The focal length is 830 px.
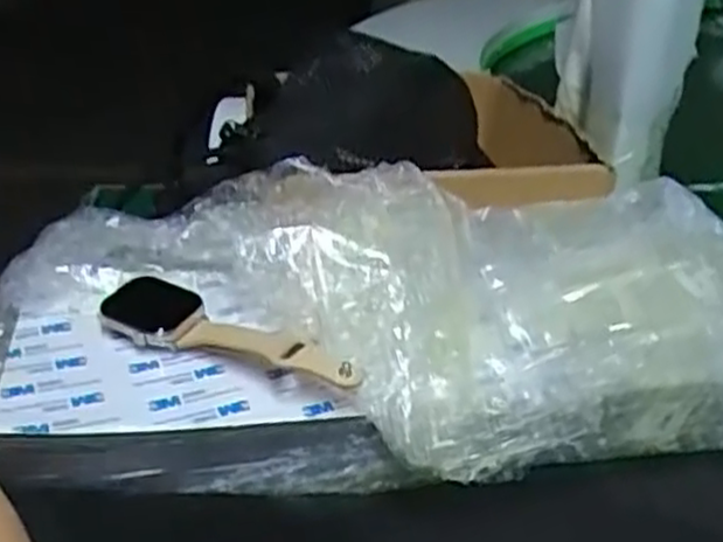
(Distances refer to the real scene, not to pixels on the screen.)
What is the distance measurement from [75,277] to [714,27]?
140.4 cm

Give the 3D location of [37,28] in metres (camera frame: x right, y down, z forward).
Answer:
(-0.271, -0.203, 0.702)

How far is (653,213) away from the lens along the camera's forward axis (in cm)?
43.9

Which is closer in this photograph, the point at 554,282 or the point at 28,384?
the point at 28,384

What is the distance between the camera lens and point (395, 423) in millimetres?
321

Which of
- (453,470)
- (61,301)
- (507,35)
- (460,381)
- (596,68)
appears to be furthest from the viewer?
(507,35)

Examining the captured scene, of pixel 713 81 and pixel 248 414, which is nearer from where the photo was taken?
pixel 248 414

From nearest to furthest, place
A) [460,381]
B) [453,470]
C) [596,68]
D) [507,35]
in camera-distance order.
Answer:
[453,470] < [460,381] < [596,68] < [507,35]

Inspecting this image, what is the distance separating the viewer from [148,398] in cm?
34.2

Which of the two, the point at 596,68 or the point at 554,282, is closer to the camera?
the point at 554,282

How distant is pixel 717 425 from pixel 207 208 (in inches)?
10.18

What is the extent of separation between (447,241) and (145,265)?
0.486 feet

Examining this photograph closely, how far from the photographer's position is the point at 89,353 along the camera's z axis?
364 millimetres

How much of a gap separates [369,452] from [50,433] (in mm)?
124

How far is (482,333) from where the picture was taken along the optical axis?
378mm

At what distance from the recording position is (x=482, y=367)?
359mm

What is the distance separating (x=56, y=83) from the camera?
2.492 feet

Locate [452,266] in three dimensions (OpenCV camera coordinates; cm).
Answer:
(4.1, -0.2, 37.6)

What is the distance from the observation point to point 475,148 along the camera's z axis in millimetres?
564

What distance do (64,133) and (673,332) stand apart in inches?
28.01

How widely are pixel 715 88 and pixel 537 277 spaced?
1.234m

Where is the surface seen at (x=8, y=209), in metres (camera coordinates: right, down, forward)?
(-0.506, -0.088, 1.202)

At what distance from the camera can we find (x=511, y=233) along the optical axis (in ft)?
1.417
